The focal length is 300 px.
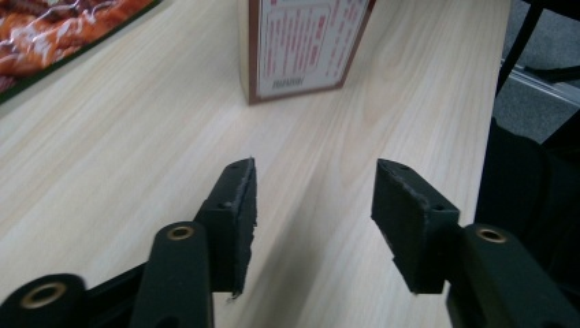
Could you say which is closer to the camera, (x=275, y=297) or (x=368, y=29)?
(x=275, y=297)

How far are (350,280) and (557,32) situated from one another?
1.796m

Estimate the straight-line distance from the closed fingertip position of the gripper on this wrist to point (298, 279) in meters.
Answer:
0.045

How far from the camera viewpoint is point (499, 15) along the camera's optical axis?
0.771 feet

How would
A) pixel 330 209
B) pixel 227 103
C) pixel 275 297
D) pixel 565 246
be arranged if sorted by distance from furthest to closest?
pixel 565 246 → pixel 227 103 → pixel 330 209 → pixel 275 297

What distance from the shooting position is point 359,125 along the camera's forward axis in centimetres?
17.0

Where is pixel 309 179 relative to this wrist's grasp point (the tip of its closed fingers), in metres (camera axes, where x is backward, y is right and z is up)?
(-0.037, 0.000, 0.000)

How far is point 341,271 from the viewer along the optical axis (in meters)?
0.132

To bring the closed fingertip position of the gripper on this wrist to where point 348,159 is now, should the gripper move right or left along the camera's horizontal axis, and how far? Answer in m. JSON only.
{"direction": "right", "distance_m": 0.021}

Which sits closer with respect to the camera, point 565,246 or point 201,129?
point 201,129

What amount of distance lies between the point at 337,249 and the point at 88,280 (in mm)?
105

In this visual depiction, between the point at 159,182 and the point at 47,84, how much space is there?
87mm

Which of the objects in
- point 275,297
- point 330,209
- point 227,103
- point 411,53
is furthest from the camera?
point 411,53

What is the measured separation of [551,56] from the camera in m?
1.248

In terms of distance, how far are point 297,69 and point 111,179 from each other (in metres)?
0.106

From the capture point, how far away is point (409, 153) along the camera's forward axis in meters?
0.165

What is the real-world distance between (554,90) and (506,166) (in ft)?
4.128

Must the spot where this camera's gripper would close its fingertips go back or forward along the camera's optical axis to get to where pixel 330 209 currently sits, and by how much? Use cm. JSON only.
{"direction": "forward", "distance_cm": 3.1}

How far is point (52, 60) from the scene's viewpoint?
158 mm

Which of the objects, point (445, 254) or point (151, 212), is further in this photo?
point (151, 212)

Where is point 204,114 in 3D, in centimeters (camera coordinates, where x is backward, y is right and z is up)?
(-16.1, -4.6, 2.7)

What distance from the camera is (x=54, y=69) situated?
161 millimetres

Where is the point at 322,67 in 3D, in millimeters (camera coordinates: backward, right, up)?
(-159, 17, 52)

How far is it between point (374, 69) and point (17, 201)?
20.0cm

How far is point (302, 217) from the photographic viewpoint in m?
0.141

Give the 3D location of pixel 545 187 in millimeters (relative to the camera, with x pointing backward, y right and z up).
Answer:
(-250, 216, -20)

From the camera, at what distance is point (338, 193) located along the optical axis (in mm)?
149
